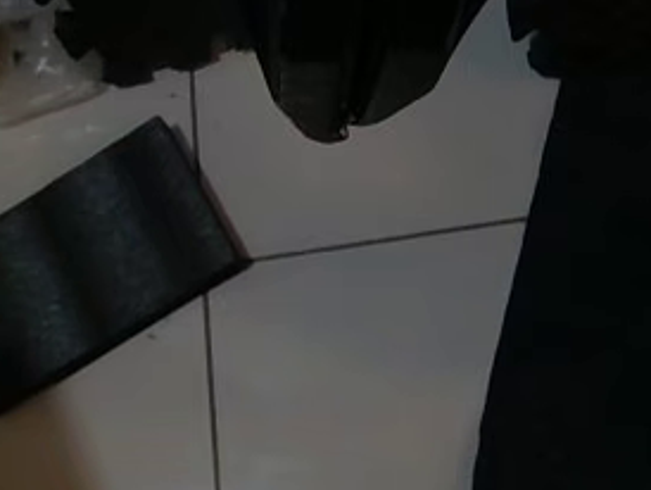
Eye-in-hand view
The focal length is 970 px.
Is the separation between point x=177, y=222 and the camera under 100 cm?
yes
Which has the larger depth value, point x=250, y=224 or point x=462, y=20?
point x=250, y=224
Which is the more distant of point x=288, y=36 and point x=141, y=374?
point x=141, y=374
